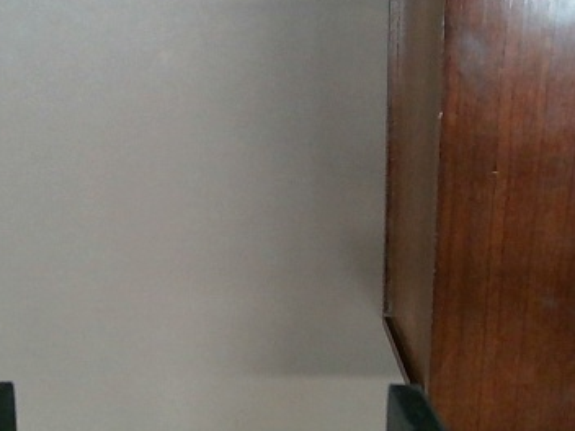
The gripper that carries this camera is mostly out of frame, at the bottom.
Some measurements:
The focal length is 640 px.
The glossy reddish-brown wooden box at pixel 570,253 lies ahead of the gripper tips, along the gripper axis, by 25.0 cm.
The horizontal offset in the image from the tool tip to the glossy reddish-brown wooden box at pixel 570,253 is 22.7 cm right.
